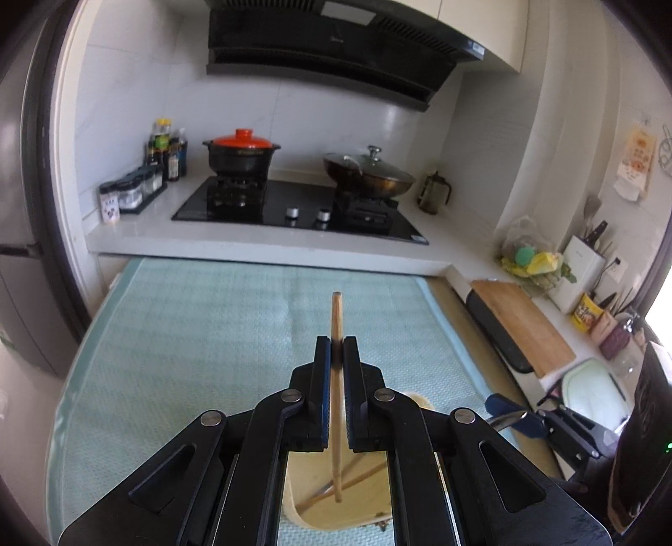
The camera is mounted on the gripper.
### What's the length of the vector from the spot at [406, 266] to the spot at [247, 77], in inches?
35.9

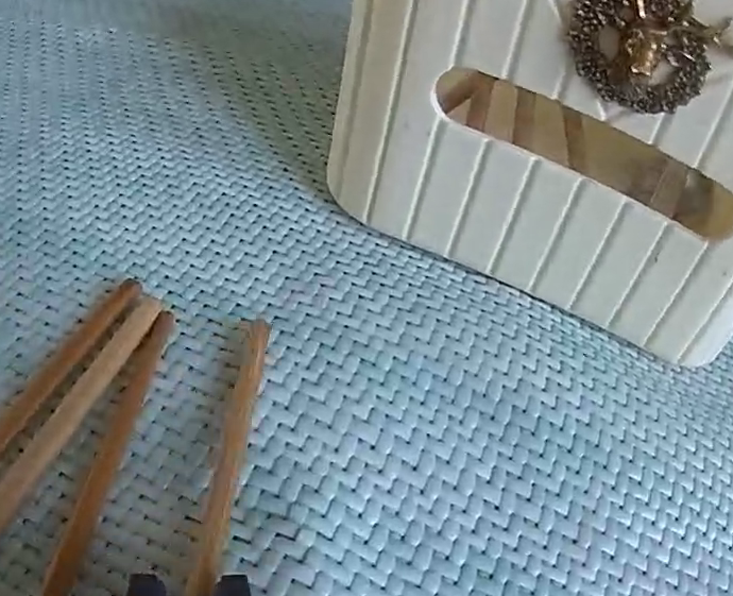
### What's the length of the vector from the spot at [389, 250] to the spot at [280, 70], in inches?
5.2

